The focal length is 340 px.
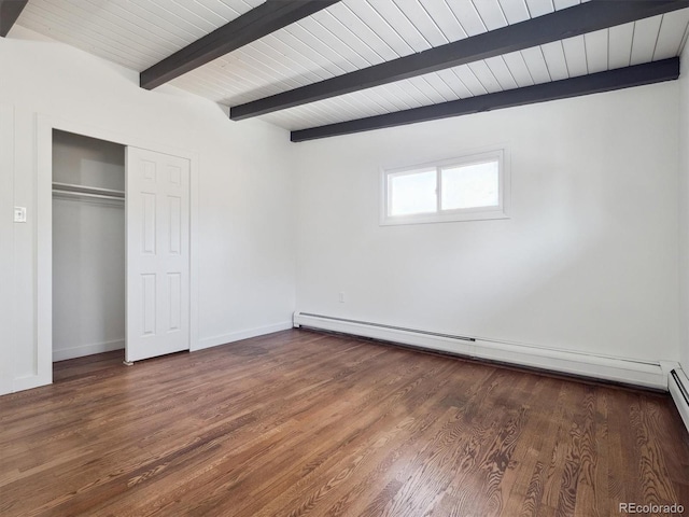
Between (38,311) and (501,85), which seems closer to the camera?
(38,311)

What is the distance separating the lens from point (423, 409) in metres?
2.34

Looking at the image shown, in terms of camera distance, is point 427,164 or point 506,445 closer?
point 506,445

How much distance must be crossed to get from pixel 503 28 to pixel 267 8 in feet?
5.16

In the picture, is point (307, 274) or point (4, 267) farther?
point (307, 274)

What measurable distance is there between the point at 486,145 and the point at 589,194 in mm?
1021

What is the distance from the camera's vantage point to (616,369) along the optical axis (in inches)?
108

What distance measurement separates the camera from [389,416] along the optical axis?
2240 mm

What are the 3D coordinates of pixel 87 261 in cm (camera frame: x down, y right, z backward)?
(3, -263, -353)

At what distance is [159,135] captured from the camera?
336cm

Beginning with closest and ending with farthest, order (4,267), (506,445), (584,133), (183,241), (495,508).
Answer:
1. (495,508)
2. (506,445)
3. (4,267)
4. (584,133)
5. (183,241)

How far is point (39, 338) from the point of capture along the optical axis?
265 centimetres

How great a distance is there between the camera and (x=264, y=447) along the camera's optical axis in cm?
186

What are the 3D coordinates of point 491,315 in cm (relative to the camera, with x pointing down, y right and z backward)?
(56, 146, -341)

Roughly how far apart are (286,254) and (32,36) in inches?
124

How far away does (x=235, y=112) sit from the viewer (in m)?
3.93

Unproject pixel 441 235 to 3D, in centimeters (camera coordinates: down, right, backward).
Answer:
(-25, 105, -371)

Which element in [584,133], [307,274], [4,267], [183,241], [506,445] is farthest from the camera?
[307,274]

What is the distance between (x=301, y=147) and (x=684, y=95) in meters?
3.82

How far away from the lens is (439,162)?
12.3 feet

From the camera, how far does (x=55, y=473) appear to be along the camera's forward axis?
1.62 metres

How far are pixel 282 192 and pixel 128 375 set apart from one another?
2.79 metres

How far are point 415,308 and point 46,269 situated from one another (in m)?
3.38
